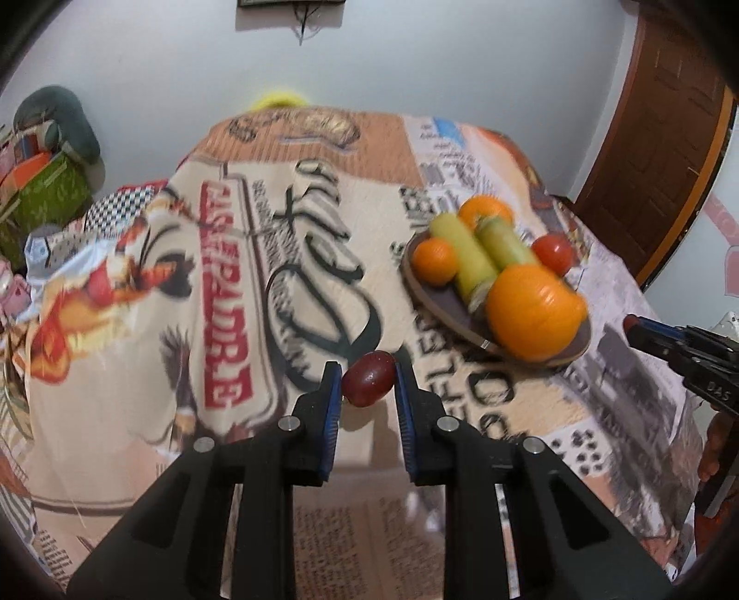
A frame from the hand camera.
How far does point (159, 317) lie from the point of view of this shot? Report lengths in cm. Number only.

15.5

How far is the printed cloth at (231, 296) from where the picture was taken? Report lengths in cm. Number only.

20.0

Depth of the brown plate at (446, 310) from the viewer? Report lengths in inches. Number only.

7.9

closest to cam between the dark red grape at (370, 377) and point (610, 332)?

dark red grape at (370, 377)

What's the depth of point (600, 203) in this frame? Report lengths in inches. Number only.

58.4

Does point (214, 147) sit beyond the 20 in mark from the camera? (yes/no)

No.

